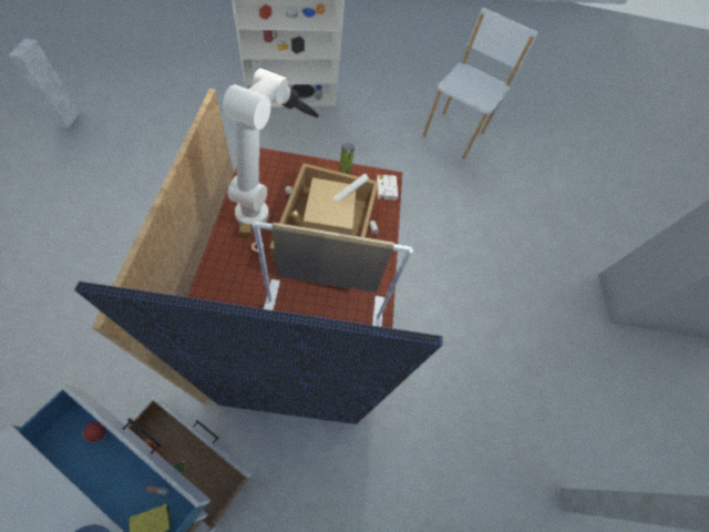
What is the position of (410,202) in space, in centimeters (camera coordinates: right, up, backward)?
(41.4, 47.1, -273.1)

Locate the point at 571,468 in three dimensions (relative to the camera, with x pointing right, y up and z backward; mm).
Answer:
(1152, -1076, -1964)

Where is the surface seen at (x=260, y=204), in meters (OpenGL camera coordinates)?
(-0.337, 0.221, -1.330)

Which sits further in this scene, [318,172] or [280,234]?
[318,172]

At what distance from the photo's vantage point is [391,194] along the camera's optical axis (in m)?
1.530

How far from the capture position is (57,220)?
231.4cm

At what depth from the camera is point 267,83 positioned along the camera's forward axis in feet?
4.149

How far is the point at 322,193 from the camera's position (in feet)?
4.295

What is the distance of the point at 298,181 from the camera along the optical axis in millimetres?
1383

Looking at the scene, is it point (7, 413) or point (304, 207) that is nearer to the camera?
point (304, 207)

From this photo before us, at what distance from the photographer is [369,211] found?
1.354m

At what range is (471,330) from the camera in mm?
2284

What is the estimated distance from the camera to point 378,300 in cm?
130.1

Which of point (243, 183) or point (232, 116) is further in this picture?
point (243, 183)

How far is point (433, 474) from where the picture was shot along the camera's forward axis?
187.0 cm

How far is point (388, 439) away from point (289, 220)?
1.279 meters

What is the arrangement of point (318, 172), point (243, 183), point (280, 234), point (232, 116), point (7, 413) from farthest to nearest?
point (7, 413), point (318, 172), point (243, 183), point (232, 116), point (280, 234)

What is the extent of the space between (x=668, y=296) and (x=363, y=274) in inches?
79.78

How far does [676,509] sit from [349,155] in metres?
1.756

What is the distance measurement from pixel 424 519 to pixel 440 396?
1.924 ft

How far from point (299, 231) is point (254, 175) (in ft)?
1.544

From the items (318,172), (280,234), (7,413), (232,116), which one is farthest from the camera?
(7,413)

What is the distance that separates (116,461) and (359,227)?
3.771 ft
